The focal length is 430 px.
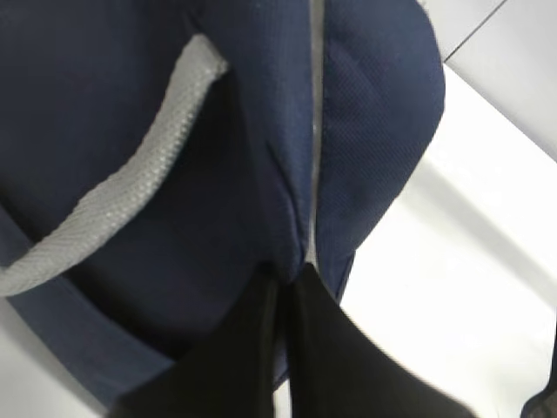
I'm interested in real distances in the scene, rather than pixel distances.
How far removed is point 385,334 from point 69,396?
20.4 centimetres

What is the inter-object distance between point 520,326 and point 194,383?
390 millimetres

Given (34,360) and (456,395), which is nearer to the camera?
(34,360)

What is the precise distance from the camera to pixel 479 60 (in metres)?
0.62

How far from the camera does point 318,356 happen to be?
0.240 ft

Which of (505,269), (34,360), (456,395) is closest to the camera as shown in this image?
(34,360)

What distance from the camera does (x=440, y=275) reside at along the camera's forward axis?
36.4cm

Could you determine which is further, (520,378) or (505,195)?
(505,195)

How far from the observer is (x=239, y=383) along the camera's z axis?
0.205 ft

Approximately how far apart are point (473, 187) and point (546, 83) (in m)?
0.26

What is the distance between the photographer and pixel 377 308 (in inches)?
12.54

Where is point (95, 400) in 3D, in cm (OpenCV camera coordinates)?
(-9.5, 10.7, 22.4)

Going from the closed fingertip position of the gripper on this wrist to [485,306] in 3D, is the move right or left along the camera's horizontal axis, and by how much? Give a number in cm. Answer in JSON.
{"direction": "right", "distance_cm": 17.3}

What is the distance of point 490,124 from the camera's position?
1.835 ft

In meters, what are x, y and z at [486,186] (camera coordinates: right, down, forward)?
(0.223, -0.009, 0.465)

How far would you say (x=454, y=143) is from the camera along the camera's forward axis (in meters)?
0.49

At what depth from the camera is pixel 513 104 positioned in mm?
625

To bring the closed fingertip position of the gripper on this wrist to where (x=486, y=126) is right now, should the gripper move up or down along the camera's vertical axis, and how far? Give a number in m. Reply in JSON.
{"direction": "up", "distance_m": 0.118}

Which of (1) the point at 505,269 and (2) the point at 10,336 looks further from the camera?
(1) the point at 505,269

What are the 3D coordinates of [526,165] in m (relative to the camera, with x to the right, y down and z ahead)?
(0.305, -0.037, 0.533)

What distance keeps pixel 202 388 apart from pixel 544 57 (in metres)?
0.68

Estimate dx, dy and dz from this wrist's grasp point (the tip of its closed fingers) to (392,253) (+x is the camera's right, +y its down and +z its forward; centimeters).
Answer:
(9.1, 1.7, 23.3)

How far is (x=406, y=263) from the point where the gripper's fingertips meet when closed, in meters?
0.26

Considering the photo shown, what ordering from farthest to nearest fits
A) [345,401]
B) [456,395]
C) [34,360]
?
[456,395], [34,360], [345,401]

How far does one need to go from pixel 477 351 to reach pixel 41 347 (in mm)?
304

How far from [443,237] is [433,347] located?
10.6 cm

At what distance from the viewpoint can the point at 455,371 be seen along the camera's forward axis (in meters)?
0.32
